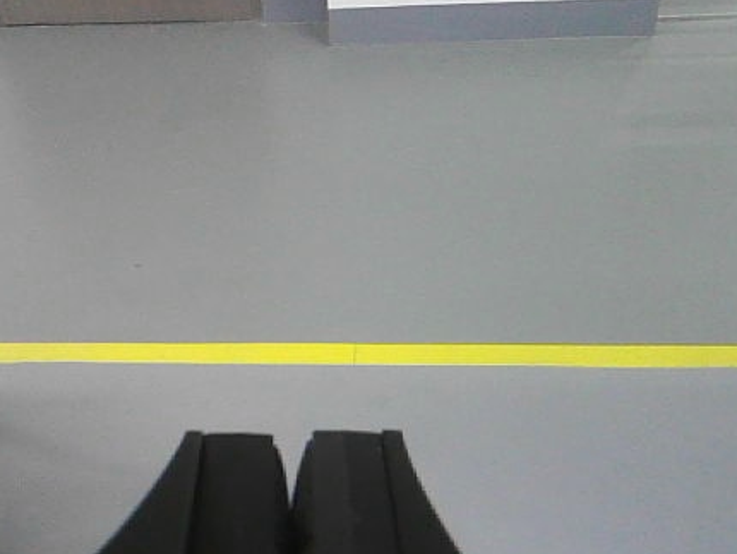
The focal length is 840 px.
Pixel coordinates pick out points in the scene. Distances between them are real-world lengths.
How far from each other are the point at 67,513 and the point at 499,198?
1117 millimetres

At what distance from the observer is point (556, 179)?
6.352 feet

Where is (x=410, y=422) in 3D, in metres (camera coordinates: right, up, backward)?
(0.064, -0.227, -1.331)

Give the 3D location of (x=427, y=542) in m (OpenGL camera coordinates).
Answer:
(0.007, -0.030, -0.097)

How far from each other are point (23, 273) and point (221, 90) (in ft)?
3.024

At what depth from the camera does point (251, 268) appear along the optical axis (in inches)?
66.19

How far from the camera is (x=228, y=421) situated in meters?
1.333

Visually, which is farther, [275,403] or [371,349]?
[371,349]

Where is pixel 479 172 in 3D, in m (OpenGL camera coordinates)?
(0.251, 0.240, -1.973)

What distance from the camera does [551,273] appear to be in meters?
1.649

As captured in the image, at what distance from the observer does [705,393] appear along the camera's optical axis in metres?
1.383

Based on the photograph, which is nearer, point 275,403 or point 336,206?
point 275,403

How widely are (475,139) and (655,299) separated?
2.264 ft

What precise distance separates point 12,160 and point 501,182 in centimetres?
120.1

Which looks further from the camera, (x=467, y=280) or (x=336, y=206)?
(x=336, y=206)

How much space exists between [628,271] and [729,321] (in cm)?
19.8

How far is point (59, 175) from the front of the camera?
6.587 feet

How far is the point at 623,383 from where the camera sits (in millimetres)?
1403

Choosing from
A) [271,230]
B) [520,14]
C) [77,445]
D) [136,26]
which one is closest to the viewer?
[77,445]

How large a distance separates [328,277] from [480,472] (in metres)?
0.542

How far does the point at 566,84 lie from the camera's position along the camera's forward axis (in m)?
2.339

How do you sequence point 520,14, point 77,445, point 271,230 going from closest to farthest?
point 77,445
point 271,230
point 520,14

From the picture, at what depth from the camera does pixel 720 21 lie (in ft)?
8.728
